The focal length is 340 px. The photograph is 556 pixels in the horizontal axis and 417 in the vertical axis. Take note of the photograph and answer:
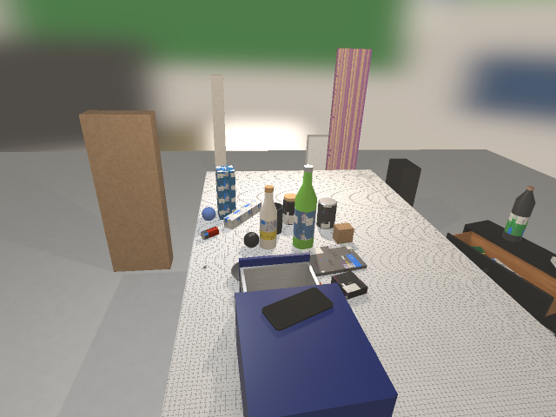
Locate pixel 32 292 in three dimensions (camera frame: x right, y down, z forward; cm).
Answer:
(-170.6, 58.3, 234.6)

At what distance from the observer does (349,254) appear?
1172 millimetres

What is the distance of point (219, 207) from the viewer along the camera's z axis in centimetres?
136.8

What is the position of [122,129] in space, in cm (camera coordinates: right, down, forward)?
(-97.8, -50.2, 213.0)

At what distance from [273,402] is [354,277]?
56.8cm

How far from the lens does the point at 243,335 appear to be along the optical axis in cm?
64.4

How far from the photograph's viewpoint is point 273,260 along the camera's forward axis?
0.917m

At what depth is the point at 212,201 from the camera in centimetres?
155.8

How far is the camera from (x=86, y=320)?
6.990 feet

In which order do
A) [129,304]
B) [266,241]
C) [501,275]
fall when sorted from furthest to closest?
[129,304], [501,275], [266,241]

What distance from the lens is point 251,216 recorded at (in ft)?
4.672

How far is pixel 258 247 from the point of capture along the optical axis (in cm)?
121.7

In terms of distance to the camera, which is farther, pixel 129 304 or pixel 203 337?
pixel 129 304

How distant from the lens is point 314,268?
108.9 cm

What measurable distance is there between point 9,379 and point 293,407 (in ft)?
6.435

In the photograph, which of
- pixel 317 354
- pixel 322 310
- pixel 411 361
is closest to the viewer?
pixel 317 354

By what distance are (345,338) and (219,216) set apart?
0.870 metres

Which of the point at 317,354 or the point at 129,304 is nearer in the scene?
the point at 317,354

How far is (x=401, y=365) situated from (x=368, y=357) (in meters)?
0.234

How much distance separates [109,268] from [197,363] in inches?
84.95

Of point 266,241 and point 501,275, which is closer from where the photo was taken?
point 266,241

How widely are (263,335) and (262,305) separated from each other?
0.084 metres

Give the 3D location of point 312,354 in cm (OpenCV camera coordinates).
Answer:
(6.2, 26.4, 60.9)
